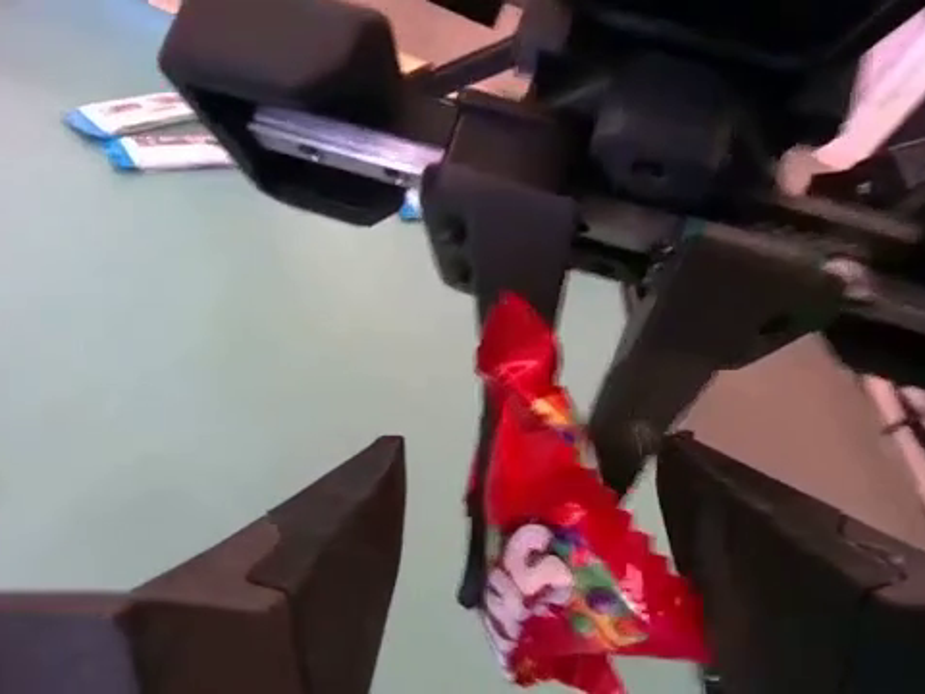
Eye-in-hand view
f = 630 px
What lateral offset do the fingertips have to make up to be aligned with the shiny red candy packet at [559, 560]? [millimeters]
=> 2 mm right.
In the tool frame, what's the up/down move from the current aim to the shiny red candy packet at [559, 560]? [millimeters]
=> 5 mm down.
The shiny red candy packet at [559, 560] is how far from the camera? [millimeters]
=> 92 mm.
